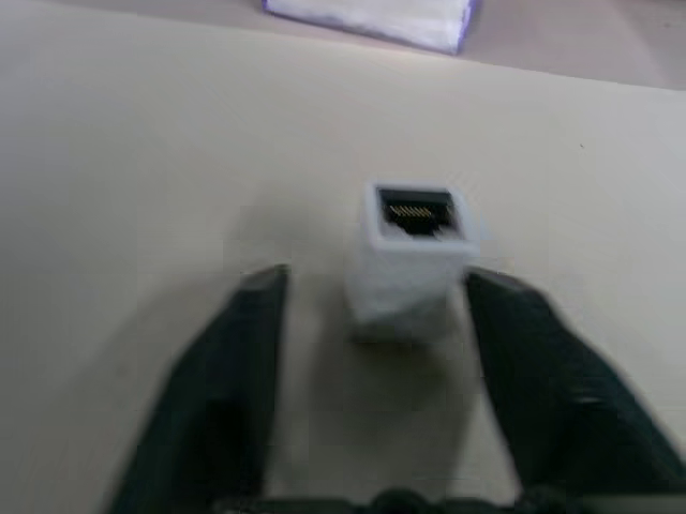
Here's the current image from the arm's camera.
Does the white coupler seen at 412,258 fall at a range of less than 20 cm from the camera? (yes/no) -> Yes.
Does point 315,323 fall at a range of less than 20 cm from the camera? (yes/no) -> Yes.
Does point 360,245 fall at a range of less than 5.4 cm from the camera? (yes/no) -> No.
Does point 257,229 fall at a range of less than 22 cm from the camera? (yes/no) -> Yes.
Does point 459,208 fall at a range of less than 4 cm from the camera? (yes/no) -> No.
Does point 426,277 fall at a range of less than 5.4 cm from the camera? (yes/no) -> No.
